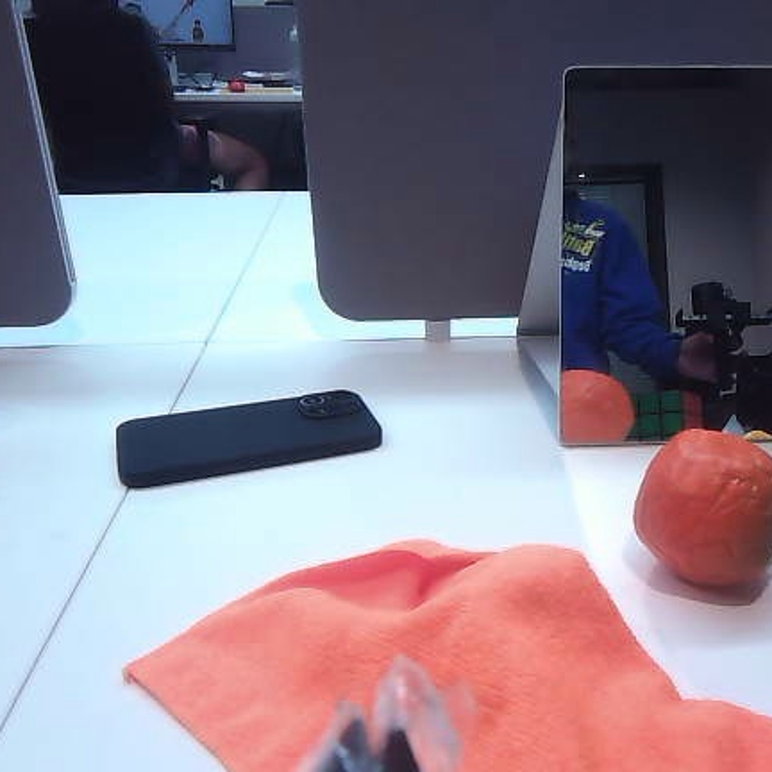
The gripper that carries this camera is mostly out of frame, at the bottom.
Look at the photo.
1. gripper-frame offset to the orange cloth @ (588, 758)?
Right by 5.1cm, down by 13.1cm and forward by 10.7cm.
2. From the wrist camera, does the orange fruit @ (715, 504) show up left or right of the gripper?
Right.
3. How much more must the gripper move forward for its fingers to be level with the orange fruit @ (715, 504)?
23.3cm.
